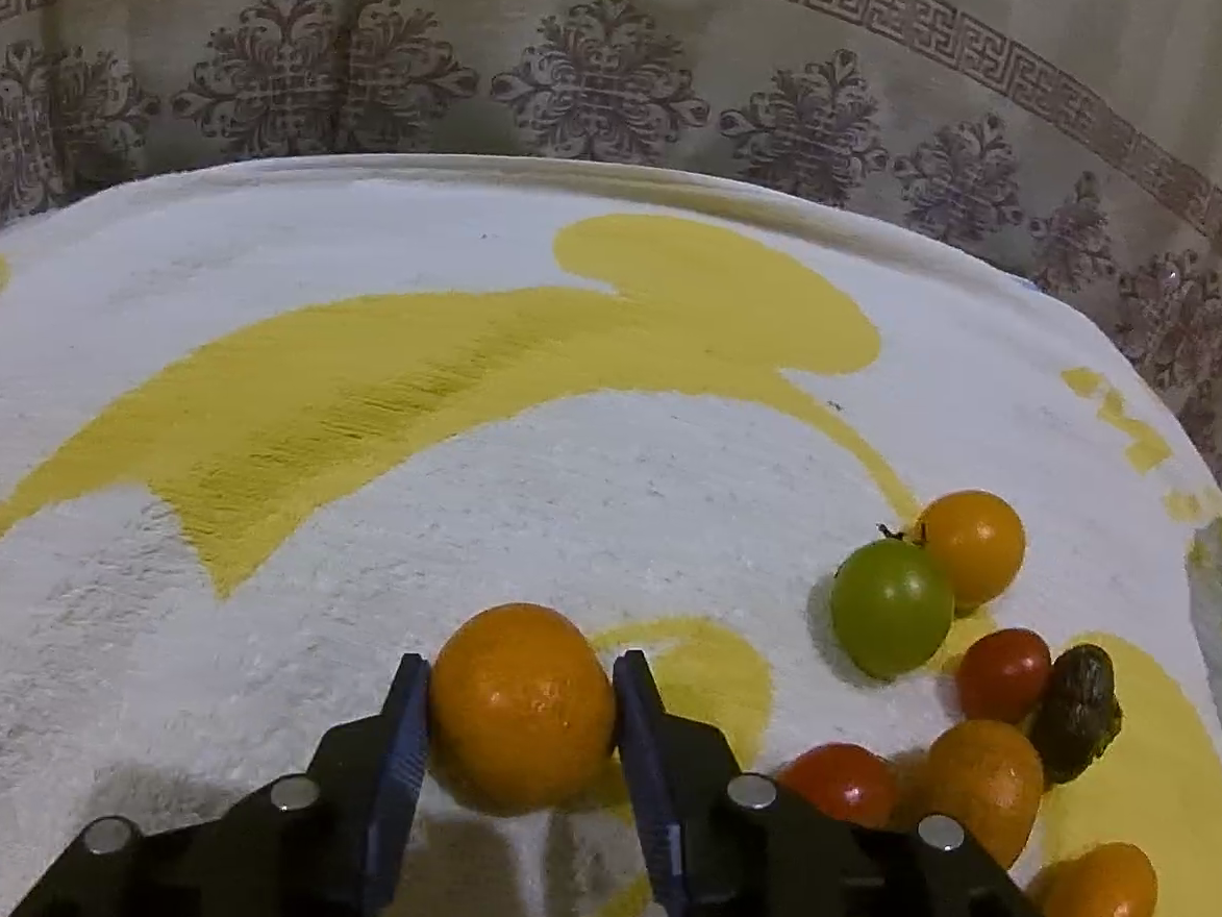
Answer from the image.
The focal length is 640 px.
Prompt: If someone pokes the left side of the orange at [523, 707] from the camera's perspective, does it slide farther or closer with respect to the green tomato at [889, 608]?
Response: closer

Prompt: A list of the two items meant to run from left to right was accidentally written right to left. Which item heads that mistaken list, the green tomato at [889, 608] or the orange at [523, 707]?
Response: the green tomato

